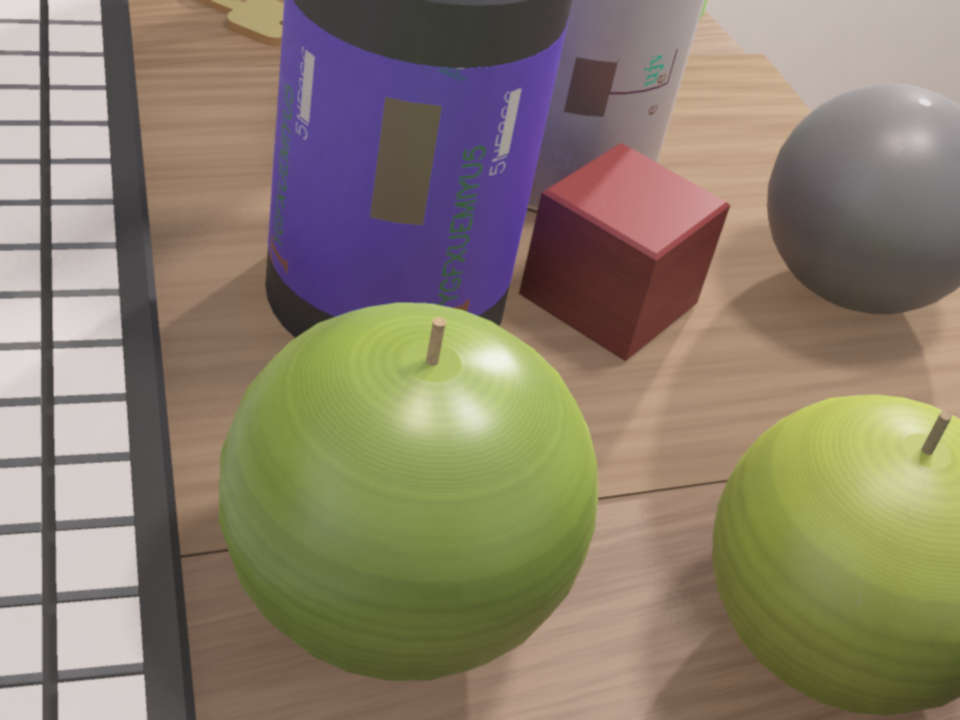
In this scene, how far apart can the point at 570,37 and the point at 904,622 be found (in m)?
0.191

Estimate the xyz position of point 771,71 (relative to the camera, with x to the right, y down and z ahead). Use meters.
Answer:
(0.110, -0.109, 0.524)

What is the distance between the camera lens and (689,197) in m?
0.384

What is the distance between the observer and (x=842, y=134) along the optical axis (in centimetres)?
38.3

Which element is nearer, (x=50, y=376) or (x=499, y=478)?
(x=499, y=478)

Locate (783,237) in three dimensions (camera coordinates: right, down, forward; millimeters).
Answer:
(87, -35, 401)

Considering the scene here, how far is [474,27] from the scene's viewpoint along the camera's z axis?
0.302 m

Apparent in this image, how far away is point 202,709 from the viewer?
0.941 feet

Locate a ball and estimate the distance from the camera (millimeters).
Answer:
(872, 199), 376 millimeters

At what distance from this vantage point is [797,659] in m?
0.285

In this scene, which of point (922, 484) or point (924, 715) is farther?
point (924, 715)

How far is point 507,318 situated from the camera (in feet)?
1.289

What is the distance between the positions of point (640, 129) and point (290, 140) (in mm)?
121

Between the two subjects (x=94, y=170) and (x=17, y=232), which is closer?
(x=17, y=232)

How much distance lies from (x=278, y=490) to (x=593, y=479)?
6.4 cm

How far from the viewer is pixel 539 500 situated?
0.857 ft

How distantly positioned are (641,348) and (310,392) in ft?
0.489

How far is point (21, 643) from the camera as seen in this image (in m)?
0.272
